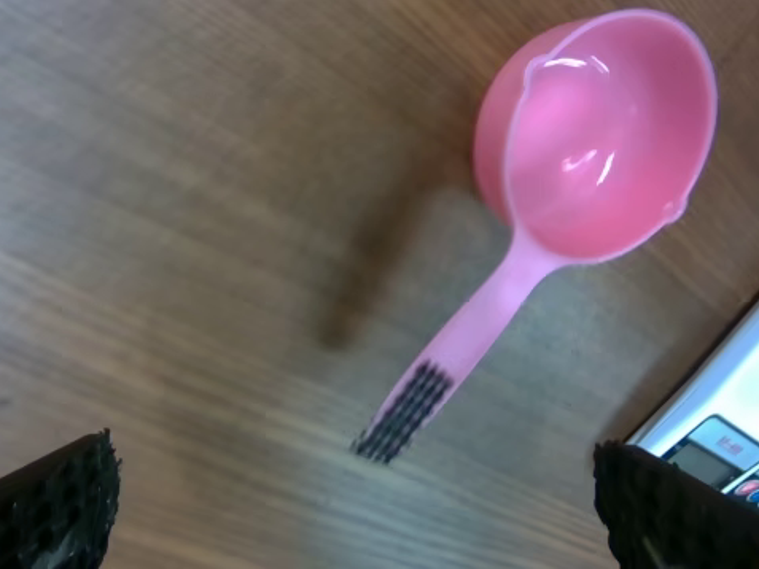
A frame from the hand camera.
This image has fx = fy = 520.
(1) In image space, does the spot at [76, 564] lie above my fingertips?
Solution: No
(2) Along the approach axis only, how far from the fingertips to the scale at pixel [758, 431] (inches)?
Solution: 4.9 inches
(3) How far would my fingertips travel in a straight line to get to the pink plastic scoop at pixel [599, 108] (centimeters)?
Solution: 14.7 centimeters
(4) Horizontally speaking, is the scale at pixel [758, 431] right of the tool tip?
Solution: Yes
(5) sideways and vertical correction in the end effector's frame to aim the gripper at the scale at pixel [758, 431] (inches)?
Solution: 7.6 inches right, 4.1 inches down
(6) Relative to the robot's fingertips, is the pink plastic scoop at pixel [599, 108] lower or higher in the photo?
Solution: Higher
